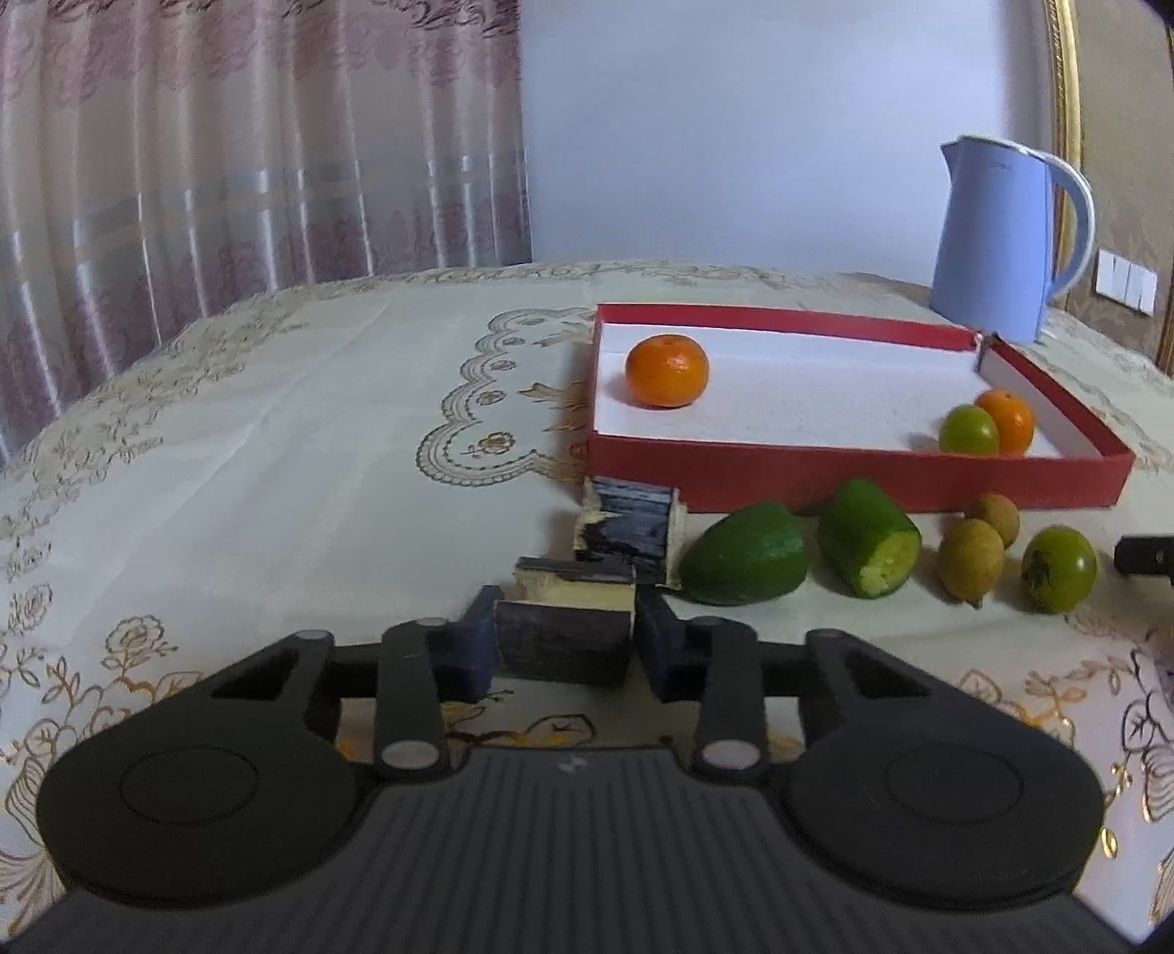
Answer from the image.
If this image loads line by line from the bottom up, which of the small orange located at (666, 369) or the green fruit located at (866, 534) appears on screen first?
the green fruit

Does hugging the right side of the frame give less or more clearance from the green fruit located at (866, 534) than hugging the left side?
less

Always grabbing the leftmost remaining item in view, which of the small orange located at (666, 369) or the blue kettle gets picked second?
the blue kettle

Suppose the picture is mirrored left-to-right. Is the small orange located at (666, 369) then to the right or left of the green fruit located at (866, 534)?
right

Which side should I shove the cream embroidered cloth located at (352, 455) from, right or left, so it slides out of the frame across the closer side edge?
right

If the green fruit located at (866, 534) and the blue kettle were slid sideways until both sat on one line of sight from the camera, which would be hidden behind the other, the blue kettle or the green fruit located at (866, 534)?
the blue kettle

